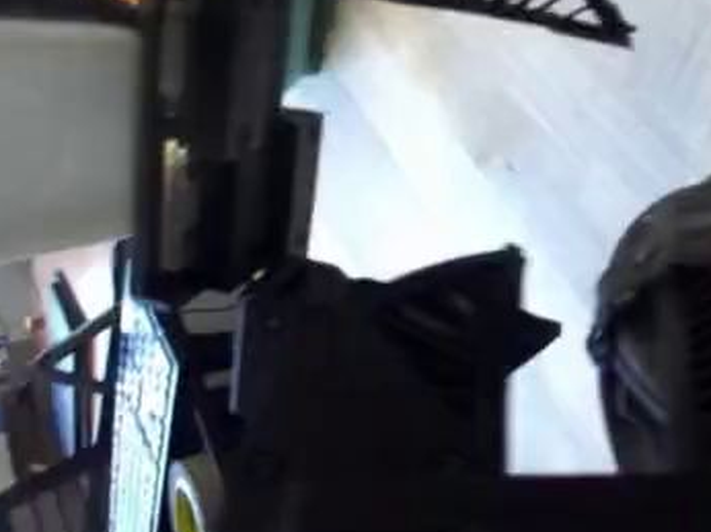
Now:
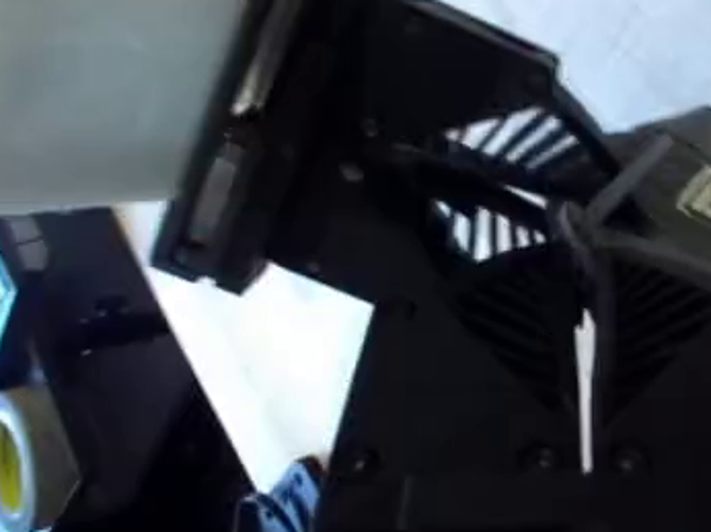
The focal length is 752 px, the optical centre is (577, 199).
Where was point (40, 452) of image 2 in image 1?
[208, 514]
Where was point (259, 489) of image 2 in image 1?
out of view
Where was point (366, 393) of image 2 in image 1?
on the gripper
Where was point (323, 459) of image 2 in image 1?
out of view
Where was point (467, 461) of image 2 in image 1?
on the gripper
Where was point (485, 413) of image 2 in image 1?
on the gripper
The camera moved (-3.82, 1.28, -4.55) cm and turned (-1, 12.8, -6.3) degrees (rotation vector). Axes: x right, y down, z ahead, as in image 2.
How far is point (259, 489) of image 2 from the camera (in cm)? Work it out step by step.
In image 1: out of view, so can't triangulate
Depth by eye ≈ 49.1 cm
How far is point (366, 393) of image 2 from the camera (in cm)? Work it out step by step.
In image 1: it moves with the camera, so can't triangulate
Depth by eye ≈ 12.4 cm
